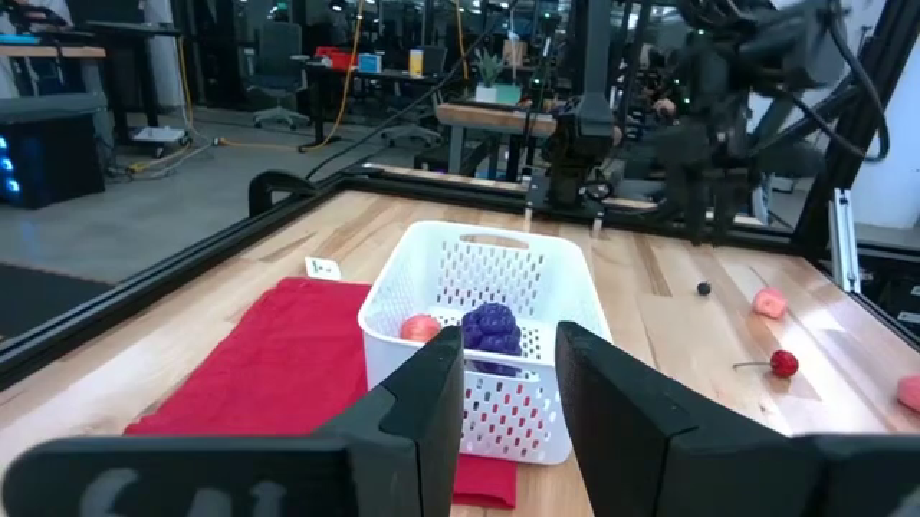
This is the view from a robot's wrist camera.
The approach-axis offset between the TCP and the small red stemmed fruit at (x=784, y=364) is 11 in.
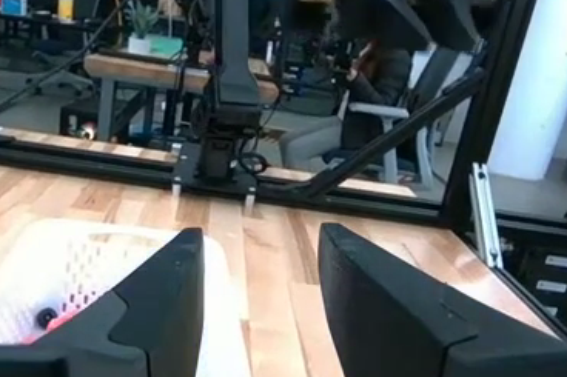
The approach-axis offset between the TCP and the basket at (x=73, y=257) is 11 in.
